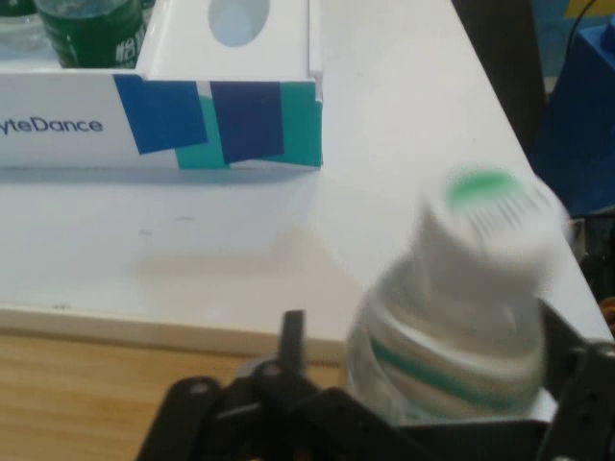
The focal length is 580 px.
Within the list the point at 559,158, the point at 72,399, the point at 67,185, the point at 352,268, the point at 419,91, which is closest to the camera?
the point at 72,399

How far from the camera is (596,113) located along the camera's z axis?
0.95m

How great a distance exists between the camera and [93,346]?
1.030 feet

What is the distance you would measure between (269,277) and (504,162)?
0.18 meters

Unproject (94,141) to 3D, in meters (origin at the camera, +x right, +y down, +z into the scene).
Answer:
(-0.139, -0.057, 0.381)

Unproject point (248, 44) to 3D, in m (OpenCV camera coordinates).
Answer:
(-0.037, -0.116, 0.363)

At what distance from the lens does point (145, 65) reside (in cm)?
34.3

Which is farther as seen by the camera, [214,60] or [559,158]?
[559,158]

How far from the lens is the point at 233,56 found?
35.7 centimetres

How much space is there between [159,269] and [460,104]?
25.4cm

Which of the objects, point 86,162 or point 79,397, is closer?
point 79,397

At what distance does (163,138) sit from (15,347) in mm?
152

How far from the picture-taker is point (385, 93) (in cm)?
44.8

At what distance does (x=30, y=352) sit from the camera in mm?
311

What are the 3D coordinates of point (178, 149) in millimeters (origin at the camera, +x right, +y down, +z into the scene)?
(-86, -53, 386)

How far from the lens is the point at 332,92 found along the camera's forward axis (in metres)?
0.45

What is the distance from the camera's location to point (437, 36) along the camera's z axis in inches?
19.40

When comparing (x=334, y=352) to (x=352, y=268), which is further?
(x=352, y=268)

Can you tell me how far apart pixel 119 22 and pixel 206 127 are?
79 millimetres

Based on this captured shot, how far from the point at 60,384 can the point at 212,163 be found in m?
0.17

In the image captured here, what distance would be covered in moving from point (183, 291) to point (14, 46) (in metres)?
0.28

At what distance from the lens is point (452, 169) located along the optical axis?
39.7 centimetres

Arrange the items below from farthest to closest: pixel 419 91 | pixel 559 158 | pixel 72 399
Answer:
pixel 559 158 → pixel 419 91 → pixel 72 399
